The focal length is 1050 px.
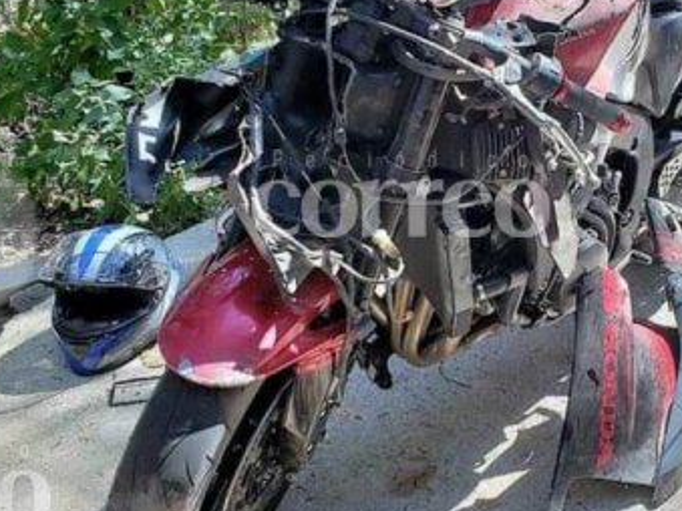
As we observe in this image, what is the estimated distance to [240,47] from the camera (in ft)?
14.9

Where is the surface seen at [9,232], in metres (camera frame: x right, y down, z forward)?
(-1.47, -0.11, 4.80)

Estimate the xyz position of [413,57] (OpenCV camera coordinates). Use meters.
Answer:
(0.13, -0.35, 1.85)

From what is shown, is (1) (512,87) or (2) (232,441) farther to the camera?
(2) (232,441)

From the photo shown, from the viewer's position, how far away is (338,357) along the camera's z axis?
2.17m

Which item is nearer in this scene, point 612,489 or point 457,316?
point 457,316

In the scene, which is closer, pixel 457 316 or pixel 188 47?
pixel 457 316

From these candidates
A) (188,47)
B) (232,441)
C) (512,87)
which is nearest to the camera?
(512,87)

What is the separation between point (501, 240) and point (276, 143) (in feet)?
1.95

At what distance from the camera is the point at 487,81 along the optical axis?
5.99ft

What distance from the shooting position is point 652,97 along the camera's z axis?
107 inches

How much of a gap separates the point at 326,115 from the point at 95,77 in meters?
2.41

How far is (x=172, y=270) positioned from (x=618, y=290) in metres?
1.57

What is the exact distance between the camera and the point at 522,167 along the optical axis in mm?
2146

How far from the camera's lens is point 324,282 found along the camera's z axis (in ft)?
6.76

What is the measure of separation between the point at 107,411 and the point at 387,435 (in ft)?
2.81

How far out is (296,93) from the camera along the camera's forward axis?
2.01 meters

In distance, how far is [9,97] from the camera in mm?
4259

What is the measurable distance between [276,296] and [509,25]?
2.24 ft

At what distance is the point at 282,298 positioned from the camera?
2024 mm

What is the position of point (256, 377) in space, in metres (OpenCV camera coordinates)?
(-0.15, 0.22, 1.97)

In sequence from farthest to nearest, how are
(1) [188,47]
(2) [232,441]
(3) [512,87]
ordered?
(1) [188,47] > (2) [232,441] > (3) [512,87]

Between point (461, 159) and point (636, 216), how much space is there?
951mm
